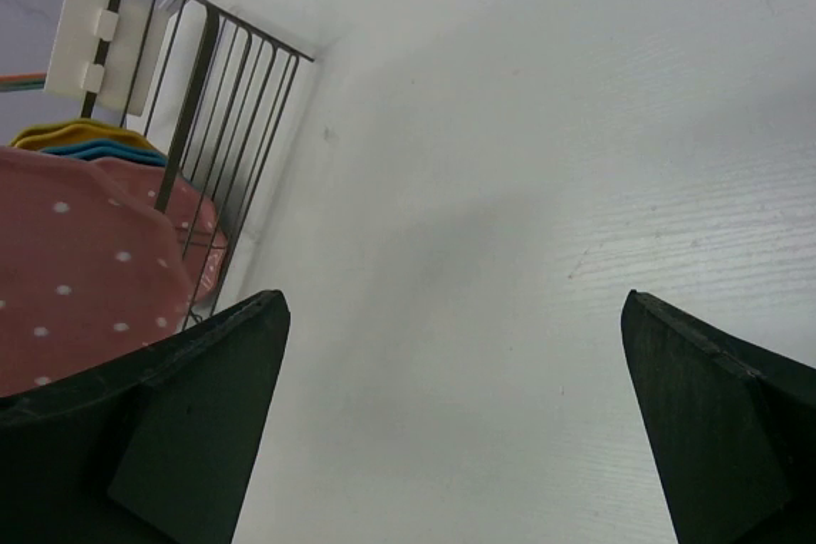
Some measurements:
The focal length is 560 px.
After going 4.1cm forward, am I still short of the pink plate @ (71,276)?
Yes

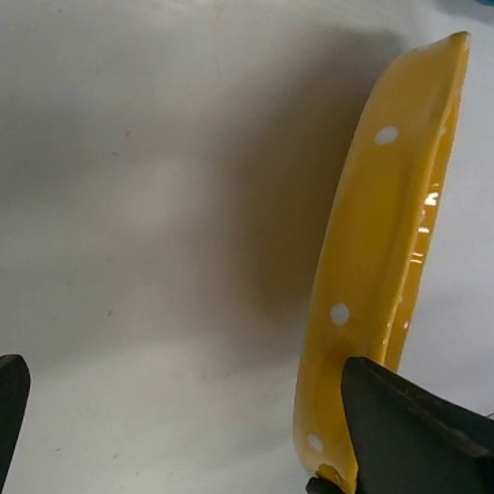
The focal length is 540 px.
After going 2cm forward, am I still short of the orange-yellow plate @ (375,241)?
Yes

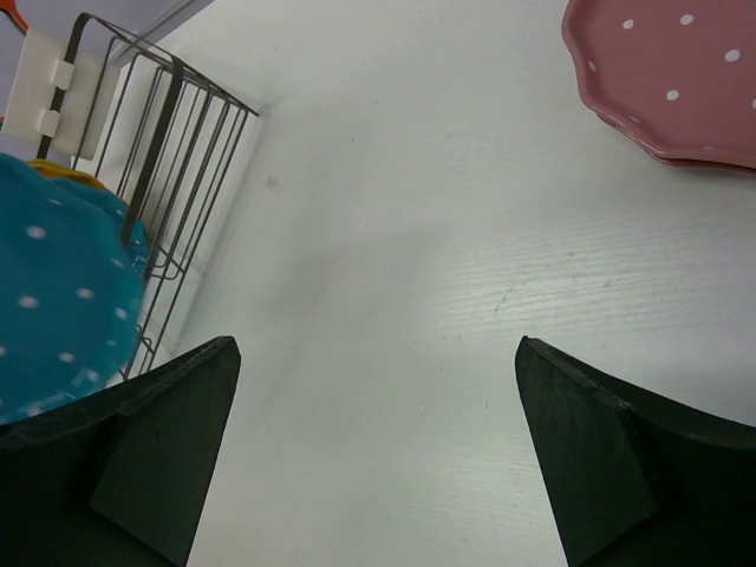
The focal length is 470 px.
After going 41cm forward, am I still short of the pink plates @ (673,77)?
No

